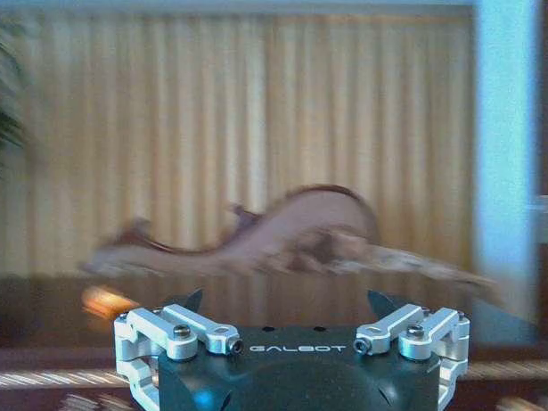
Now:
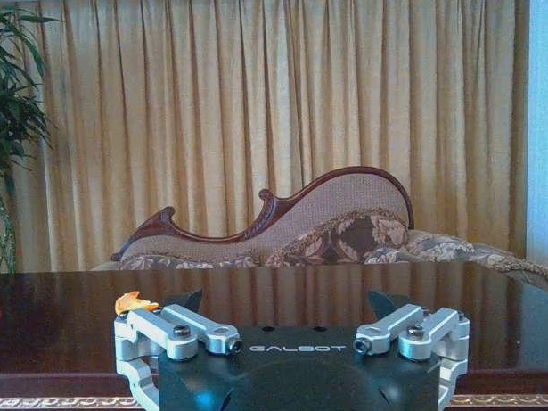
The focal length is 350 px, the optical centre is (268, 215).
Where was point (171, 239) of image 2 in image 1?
[144, 250]
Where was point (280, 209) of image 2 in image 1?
[252, 224]
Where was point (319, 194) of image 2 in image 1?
[290, 210]
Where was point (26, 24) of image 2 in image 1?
[5, 35]
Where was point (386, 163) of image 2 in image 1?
[352, 183]
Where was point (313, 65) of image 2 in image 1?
[286, 89]
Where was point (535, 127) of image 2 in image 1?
[484, 154]
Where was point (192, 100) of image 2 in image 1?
[170, 116]
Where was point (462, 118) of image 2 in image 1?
[422, 143]
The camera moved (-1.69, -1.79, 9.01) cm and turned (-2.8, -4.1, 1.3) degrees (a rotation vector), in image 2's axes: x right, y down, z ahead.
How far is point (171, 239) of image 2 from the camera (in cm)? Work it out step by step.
Match in image 1: (144, 250)
Lens distortion: small
With the camera's turn undone = (144, 250) rotated by (2.8, 4.1, -1.3) degrees = (173, 235)
Disparity in y = 235 - 239 = -4 px, too small to triangulate
Depth ≈ 195.3 cm
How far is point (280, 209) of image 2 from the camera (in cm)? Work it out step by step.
Match in image 1: (252, 224)
Lens distortion: small
With the camera's turn undone = (252, 224) rotated by (2.8, 4.1, -1.3) degrees = (277, 207)
Disparity in x = 277 - 280 = -3 px, too small to triangulate
Depth ≈ 196.6 cm
